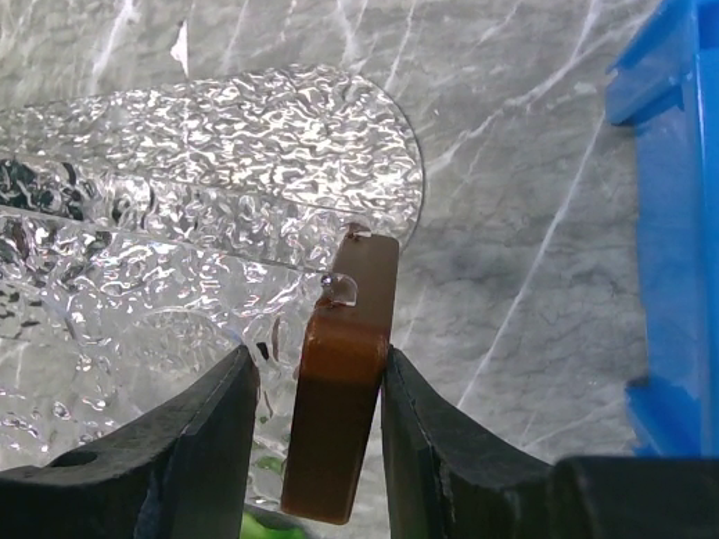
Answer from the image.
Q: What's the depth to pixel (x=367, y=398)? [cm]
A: 12.5 centimeters
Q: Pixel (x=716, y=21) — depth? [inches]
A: 5.5 inches
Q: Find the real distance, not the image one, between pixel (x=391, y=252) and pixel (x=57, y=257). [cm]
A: 9.5 centimeters
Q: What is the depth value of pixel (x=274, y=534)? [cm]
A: 29.7 centimeters
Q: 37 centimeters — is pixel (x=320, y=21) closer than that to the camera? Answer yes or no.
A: yes
